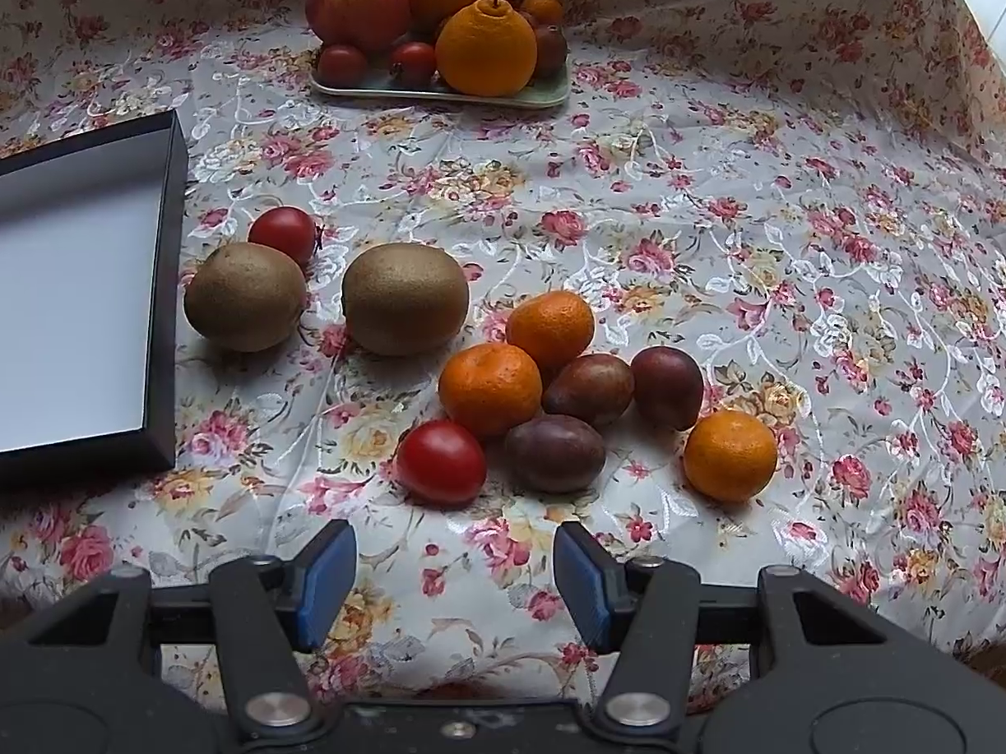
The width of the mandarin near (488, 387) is 4.2 centimetres.
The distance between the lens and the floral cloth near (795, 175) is 38.0 centimetres.
